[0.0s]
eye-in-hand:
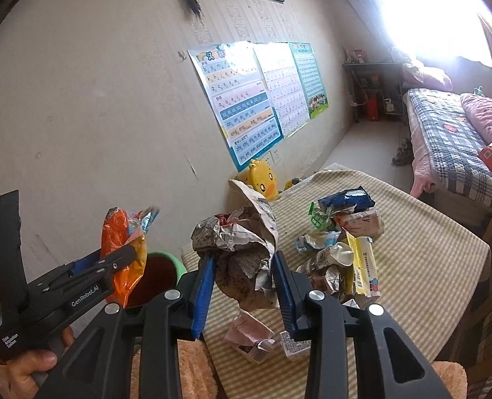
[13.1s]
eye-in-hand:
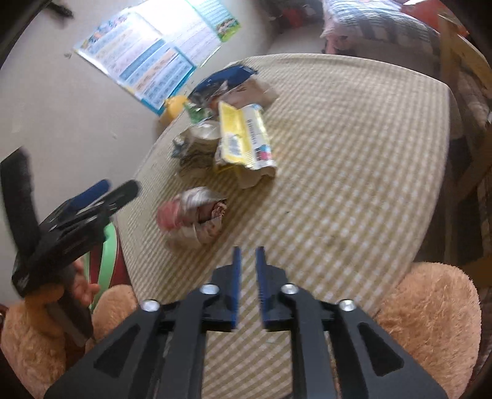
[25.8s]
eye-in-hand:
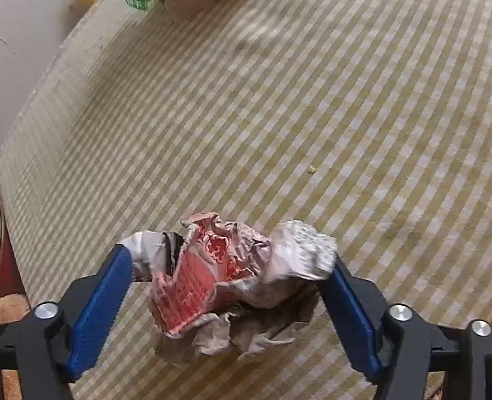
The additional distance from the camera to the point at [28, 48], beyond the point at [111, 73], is 10.5 inches.
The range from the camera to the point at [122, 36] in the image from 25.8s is 10.7 inches.
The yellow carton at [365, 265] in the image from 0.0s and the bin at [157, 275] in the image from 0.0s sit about 19.4 inches from each other.
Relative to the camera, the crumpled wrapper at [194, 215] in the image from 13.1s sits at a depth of 7.1 inches.
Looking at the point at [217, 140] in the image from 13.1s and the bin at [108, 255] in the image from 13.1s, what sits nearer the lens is the point at [217, 140] in the image from 13.1s.
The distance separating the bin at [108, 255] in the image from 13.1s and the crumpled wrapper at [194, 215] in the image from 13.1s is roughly 10.5 inches.
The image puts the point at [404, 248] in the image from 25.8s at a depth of 4.9 inches.
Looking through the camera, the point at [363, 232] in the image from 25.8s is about 5.3 inches away.
